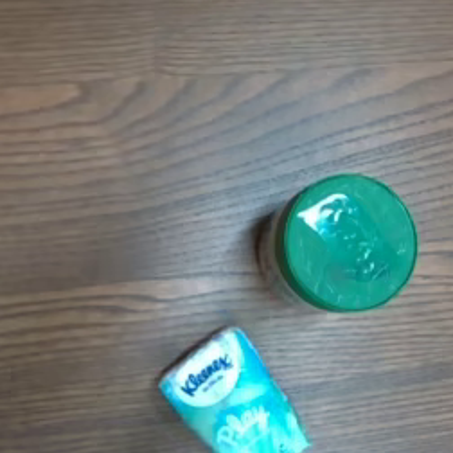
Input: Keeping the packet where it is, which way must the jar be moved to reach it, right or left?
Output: left
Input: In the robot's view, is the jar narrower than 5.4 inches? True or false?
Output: true
